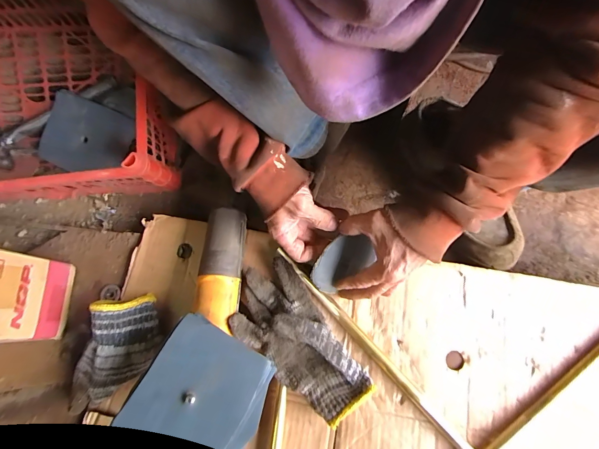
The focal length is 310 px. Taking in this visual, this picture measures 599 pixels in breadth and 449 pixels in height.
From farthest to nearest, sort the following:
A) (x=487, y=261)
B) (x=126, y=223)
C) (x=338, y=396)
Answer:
(x=126, y=223) → (x=487, y=261) → (x=338, y=396)

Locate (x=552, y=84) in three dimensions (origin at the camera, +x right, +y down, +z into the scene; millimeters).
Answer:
(194, -108, 240)

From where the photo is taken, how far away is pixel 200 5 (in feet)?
0.629

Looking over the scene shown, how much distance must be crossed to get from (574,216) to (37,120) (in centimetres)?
92.2

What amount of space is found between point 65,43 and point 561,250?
0.912 metres

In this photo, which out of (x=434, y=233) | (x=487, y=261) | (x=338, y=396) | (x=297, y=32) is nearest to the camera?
(x=297, y=32)

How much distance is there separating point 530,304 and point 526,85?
33.3 centimetres

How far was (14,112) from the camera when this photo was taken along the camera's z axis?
534 mm

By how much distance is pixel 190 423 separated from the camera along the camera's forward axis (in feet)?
1.085

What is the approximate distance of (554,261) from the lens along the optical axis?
19.92 inches

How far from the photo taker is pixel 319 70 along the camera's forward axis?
7.69 inches

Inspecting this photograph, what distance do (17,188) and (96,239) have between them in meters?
0.117

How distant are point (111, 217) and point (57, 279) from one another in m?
0.126

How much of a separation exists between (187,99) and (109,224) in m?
0.300

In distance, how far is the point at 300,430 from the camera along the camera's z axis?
15.97 inches

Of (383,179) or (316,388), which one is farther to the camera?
(383,179)

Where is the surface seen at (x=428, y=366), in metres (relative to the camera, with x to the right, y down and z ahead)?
(0.174, 0.192, 0.422)

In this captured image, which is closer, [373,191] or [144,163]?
[144,163]

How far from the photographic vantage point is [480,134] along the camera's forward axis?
0.297m

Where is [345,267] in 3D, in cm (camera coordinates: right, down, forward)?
(6.2, 5.9, 42.8)

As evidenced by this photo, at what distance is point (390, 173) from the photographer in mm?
553

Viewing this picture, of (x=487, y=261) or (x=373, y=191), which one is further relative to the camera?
(x=373, y=191)

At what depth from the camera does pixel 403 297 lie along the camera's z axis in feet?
1.480
